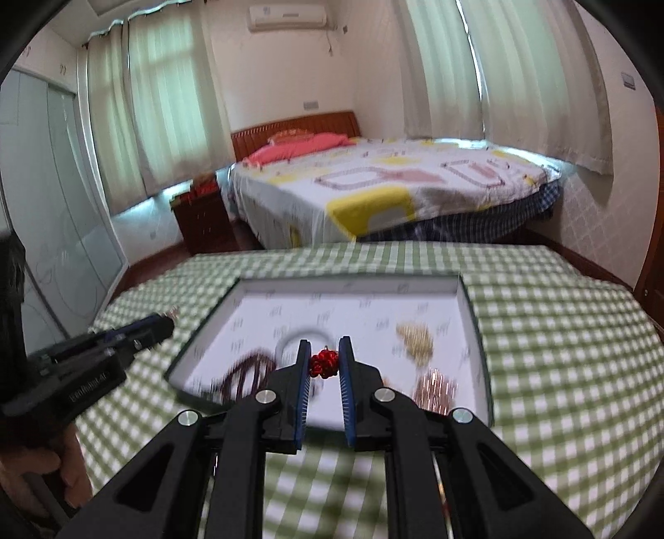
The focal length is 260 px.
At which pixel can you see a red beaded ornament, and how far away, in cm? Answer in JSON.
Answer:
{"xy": [324, 365], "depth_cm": 11.7}

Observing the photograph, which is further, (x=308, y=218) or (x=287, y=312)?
(x=308, y=218)

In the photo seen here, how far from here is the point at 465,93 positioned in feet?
3.593

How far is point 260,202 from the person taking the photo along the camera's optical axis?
41.31 inches

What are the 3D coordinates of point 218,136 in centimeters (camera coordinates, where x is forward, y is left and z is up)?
(190.0, 95.6, 136.5)

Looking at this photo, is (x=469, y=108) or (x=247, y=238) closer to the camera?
(x=469, y=108)

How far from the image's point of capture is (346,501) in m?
0.144

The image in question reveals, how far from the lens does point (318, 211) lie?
1.749 feet

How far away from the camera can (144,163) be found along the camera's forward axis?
5.424ft

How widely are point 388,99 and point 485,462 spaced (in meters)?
2.620

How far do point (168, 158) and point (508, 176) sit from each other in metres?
2.525

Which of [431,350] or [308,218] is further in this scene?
[308,218]

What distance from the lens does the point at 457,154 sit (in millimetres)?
1039

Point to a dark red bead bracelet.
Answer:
(245, 371)

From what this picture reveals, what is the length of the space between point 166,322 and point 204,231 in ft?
6.958

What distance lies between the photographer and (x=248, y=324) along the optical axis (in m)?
0.346

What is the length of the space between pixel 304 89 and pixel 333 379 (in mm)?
2874

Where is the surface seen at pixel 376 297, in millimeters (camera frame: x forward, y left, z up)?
(344, -73, -16)

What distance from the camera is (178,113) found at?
65.35 inches
